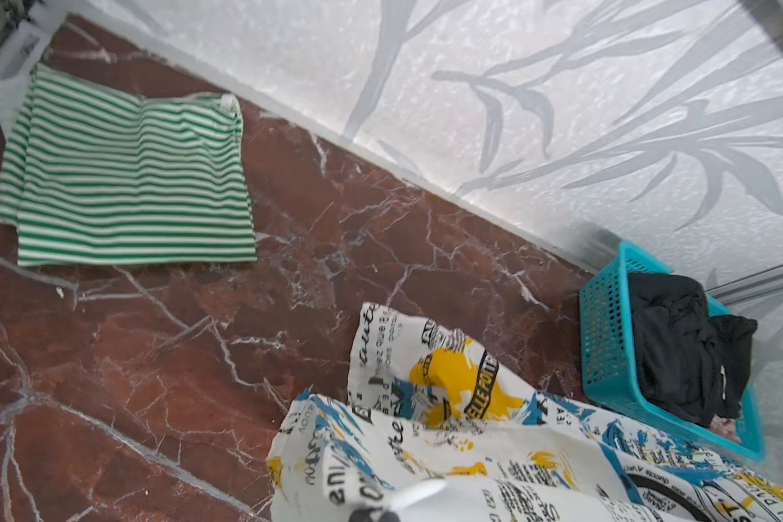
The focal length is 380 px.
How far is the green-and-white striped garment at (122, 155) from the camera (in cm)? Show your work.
Physical size ≈ 17.1 cm
Edges: (122, 93), (124, 264)
Size in the image = √((124 - 122)² + (264 - 93)²) = 171 px
Depth = focal length × physical size / size in the image = 380 × 17.1 / 171 = 38.0 cm
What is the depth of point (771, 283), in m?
0.723
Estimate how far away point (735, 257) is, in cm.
71.4
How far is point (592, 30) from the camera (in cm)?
41.5
